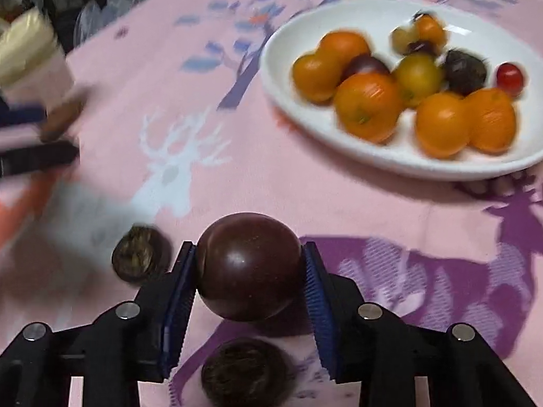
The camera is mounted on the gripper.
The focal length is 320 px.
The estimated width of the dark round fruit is 0.037 meters.
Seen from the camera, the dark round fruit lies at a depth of 0.097 meters.
